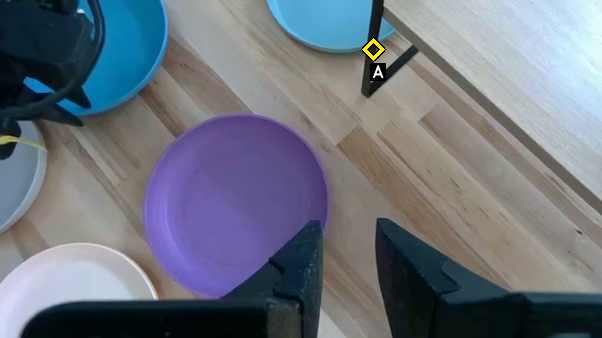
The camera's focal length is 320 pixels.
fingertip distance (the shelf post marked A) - 0.23 meters.
